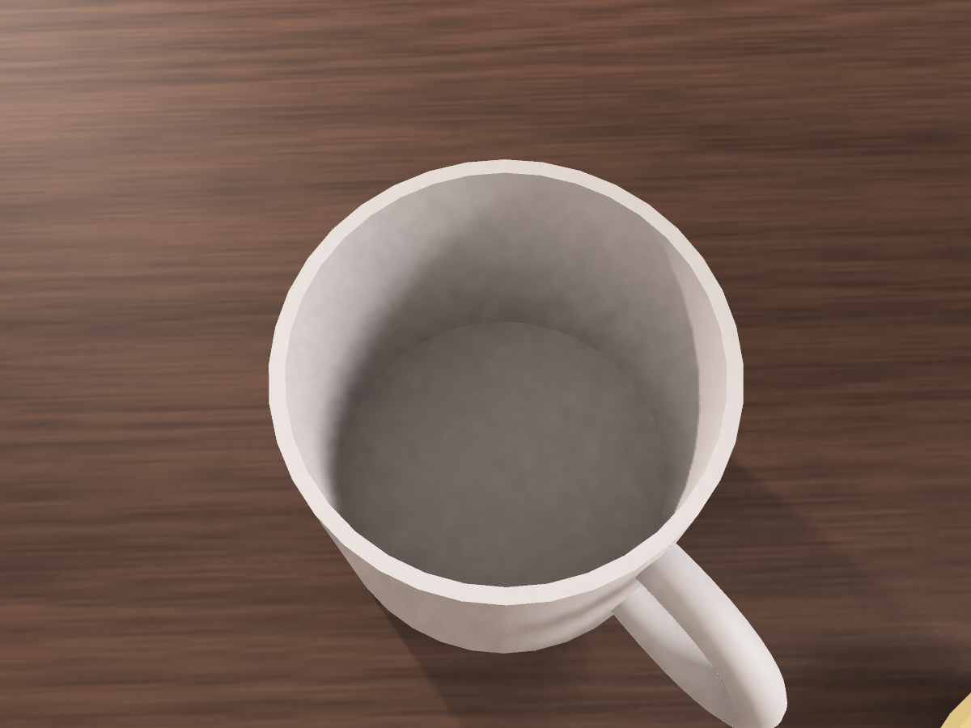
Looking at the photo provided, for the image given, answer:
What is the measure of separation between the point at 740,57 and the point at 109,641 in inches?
9.18

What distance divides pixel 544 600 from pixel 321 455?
0.07 metres

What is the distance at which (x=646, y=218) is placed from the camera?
20.5 cm

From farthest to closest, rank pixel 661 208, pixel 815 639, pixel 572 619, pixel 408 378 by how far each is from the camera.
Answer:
pixel 661 208, pixel 408 378, pixel 815 639, pixel 572 619

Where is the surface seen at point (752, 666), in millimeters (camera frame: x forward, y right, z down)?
(186, 47, 53)

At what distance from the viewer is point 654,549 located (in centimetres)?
18.2

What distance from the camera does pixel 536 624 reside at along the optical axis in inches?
8.12

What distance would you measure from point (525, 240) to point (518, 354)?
0.153ft

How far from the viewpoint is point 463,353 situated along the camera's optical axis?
0.900ft

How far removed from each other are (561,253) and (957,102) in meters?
0.15

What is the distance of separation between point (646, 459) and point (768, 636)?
0.05m

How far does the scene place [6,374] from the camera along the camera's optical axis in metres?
0.28

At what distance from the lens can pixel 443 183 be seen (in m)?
0.21

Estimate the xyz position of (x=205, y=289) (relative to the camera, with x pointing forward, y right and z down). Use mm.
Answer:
(286, -75, -20)

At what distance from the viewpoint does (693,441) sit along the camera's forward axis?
0.23m

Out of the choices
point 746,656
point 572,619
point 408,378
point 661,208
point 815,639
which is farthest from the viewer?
point 661,208

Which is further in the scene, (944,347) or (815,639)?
(944,347)

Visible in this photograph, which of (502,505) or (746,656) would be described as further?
(502,505)

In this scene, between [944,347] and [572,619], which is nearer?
[572,619]

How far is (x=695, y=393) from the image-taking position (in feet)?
0.73

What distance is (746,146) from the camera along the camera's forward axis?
30.0cm

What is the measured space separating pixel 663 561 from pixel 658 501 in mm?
70

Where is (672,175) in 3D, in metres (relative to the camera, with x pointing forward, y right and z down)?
(0.297, 0.052, -0.053)
